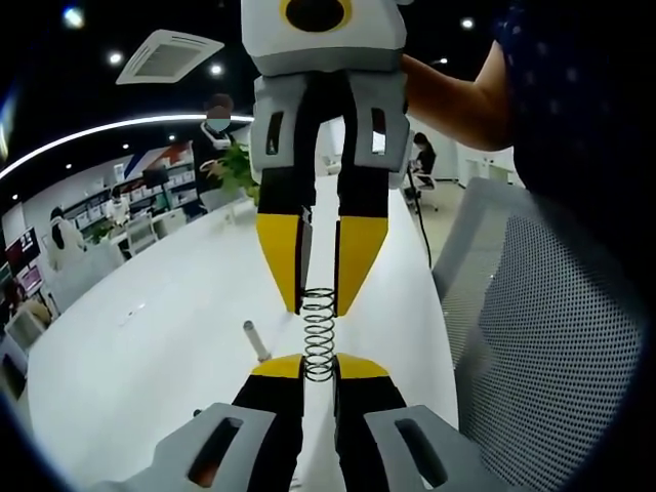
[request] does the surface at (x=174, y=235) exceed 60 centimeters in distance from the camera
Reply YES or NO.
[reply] YES.
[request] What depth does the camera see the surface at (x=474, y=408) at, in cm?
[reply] 13.4 centimeters.
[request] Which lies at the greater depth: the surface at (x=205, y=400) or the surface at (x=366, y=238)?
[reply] The surface at (x=205, y=400).
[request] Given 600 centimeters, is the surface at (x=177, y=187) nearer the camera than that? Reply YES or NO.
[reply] YES.
